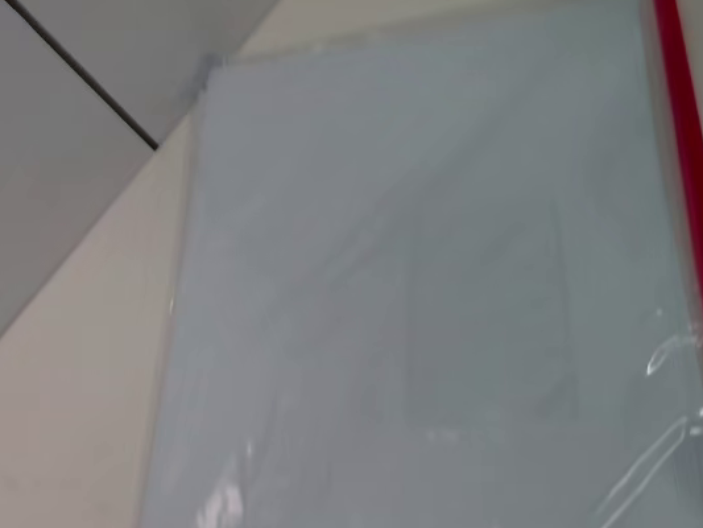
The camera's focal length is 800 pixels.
the point at (21, 0) z-depth (millimeters) ... 330
nearer of the point at (154, 75) and the point at (636, 221) ... point at (636, 221)
sensor-to-point at (223, 293) distance (millimeters) ... 358
farther one between the point at (172, 164) and the point at (190, 432) ... point at (172, 164)
true distance the point at (172, 164) to the point at (636, 221) (millimeters) ... 224
lens-to-point at (240, 456) distance (millimeters) ... 321
Euclidean the point at (190, 432)–the point at (21, 0) (millimeters) ... 188
